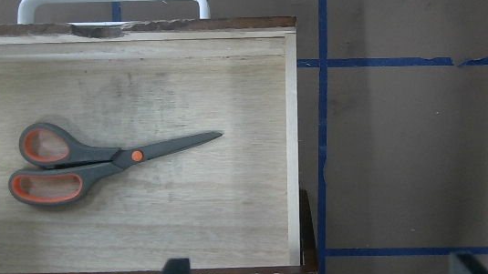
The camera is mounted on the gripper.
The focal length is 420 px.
Pointing the fingers straight at the white bar handle calls for a shift of 23.4cm to the left and 13.4cm up.
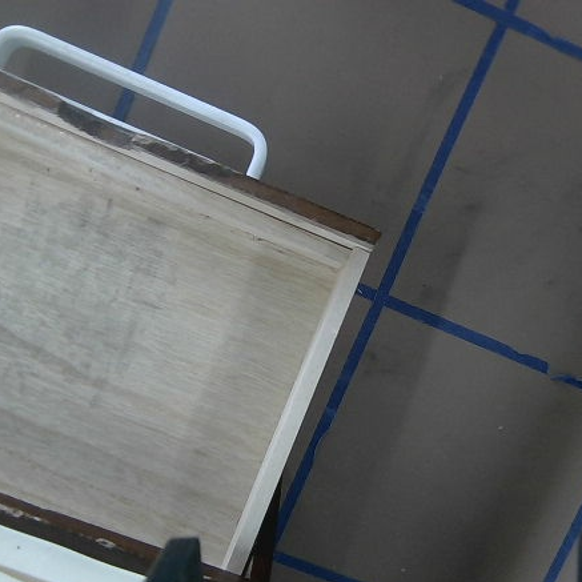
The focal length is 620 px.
Pointing the fingers straight at the white bar handle calls for a shift of 19.4cm to the left and 19.9cm up.
